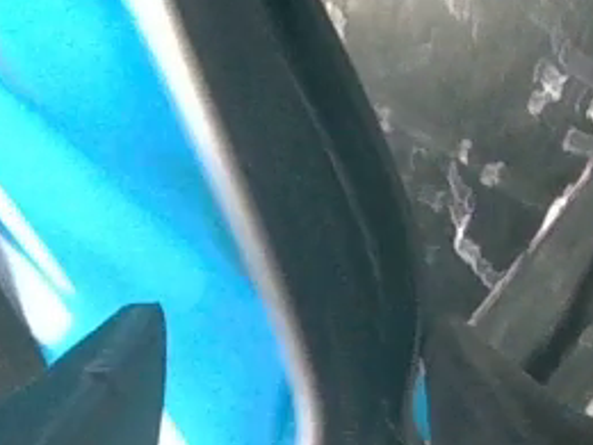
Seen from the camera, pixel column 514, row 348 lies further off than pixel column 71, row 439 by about 0.23 meters.
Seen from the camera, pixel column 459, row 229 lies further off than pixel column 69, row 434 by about 0.21 meters.
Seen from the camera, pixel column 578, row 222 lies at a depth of 0.31 meters.
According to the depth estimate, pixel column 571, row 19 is 0.27 meters from the camera.
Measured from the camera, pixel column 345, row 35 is 0.27 meters away.
